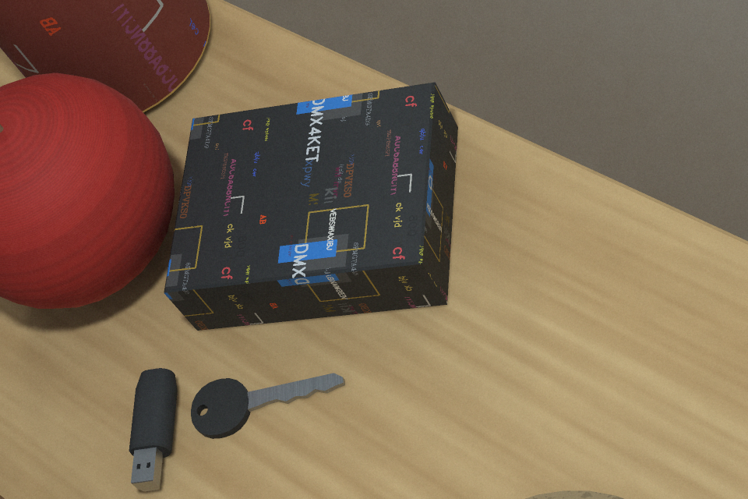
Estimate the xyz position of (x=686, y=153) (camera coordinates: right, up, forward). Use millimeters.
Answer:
(164, 50, 854)

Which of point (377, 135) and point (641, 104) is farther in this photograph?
point (641, 104)

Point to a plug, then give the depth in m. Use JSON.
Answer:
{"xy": [152, 426], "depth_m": 0.532}

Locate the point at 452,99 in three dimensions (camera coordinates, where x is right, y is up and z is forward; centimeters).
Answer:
(4.8, 9.3, 100.6)

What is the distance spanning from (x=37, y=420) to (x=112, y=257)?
0.07 m

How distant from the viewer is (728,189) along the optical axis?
2.809 ft

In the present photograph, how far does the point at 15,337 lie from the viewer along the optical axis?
23.04 inches

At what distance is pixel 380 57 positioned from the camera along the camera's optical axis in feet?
3.37

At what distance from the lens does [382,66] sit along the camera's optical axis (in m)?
1.04

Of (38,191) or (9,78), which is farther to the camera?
(9,78)

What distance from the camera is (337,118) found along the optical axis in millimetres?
550

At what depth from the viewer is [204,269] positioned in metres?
0.54

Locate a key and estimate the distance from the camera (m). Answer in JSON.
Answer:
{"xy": [240, 402], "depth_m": 0.534}

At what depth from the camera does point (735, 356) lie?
48.7 centimetres

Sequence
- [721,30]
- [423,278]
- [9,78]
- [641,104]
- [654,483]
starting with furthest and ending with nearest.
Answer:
[641,104], [721,30], [9,78], [423,278], [654,483]

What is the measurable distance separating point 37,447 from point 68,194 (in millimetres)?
93

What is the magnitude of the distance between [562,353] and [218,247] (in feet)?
0.39

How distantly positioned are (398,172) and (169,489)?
0.13 m

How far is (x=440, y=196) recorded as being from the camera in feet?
1.76
